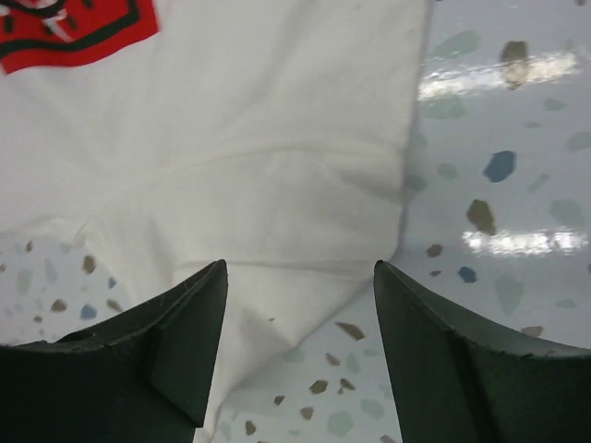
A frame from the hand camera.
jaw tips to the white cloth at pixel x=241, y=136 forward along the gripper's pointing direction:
9.5 centimeters
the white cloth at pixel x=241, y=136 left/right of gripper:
Left
